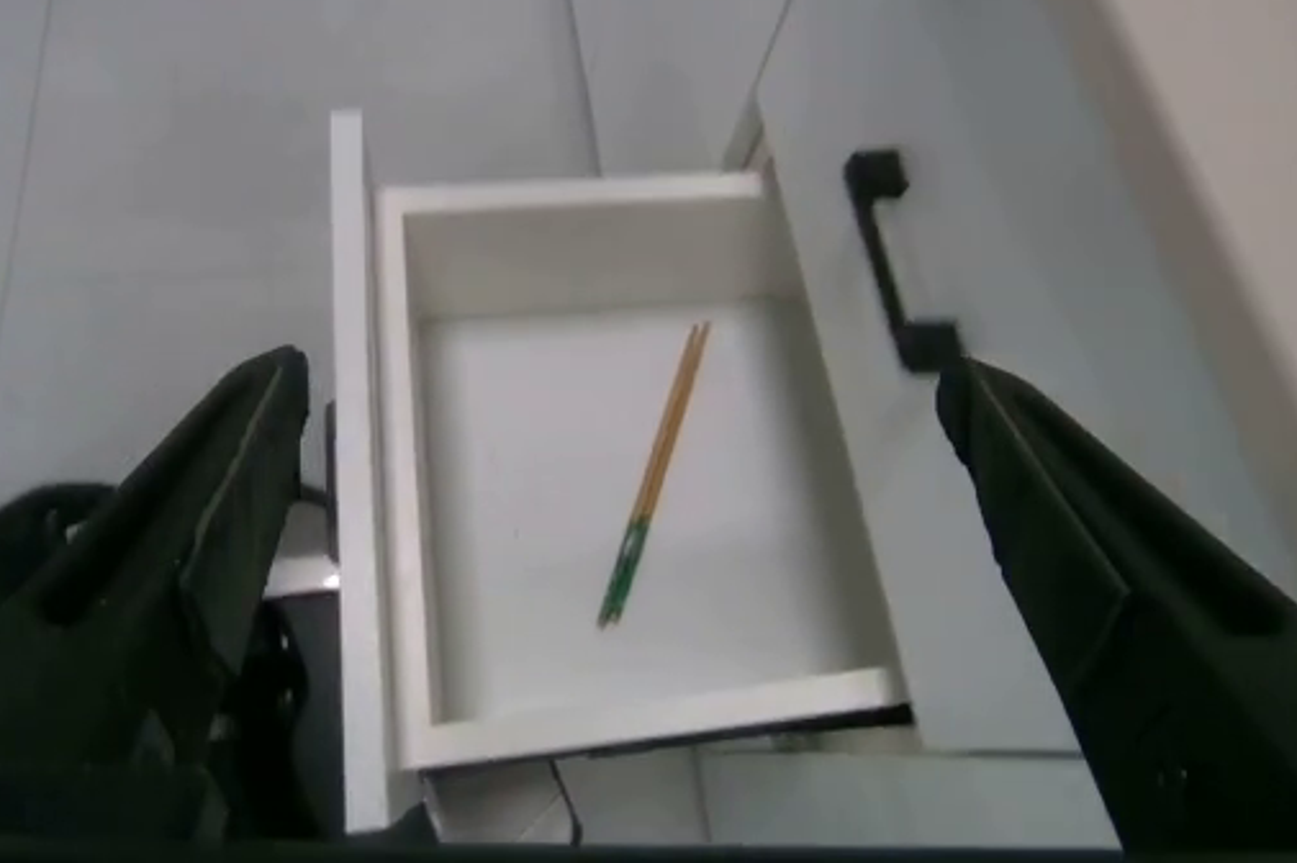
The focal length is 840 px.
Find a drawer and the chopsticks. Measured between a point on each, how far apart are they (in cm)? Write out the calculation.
Drawer: at (517, 579), depth: about 54.7 cm
Chopsticks: at (653, 463), depth: about 58.1 cm
Difference in the image plane: about 11.8 cm
Depth difference = 58.1 - 54.7 = 3.4 cm
Distance = sqrt(difference in the image plane^2 + depth difference^2) = sqrt(11.8^2 + 3.4^2) = 12.3 cm
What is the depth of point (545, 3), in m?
1.229
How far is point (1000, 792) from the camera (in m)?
0.314
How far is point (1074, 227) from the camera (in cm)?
24.4
